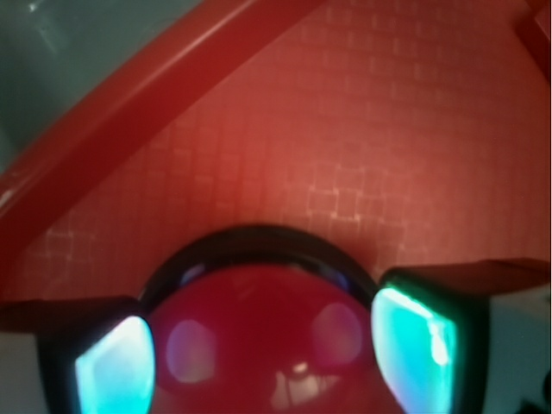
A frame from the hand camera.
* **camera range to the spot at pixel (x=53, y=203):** 0.09 m
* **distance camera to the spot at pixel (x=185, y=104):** 0.10 m
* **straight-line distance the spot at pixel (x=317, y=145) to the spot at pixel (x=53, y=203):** 0.09 m
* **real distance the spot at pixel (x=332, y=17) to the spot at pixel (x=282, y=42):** 0.02 m
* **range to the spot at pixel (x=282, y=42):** 0.10 m
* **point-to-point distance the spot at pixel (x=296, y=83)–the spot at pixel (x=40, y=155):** 0.09 m
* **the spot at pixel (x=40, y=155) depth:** 0.09 m
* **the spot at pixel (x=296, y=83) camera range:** 0.10 m
